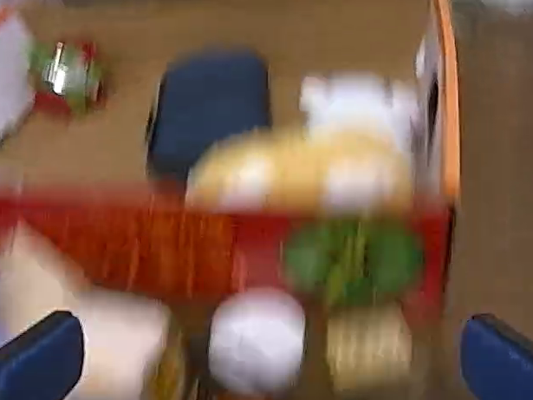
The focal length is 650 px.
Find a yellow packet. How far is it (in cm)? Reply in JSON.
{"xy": [369, 350], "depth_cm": 24.3}
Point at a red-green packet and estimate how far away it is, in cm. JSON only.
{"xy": [68, 76], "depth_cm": 43.2}
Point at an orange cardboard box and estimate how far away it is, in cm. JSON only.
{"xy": [135, 237], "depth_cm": 26.1}
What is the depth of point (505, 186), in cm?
33.0
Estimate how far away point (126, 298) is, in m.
0.288
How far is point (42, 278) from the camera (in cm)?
26.3
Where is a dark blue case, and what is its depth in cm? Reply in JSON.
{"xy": [209, 107], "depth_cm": 37.0}
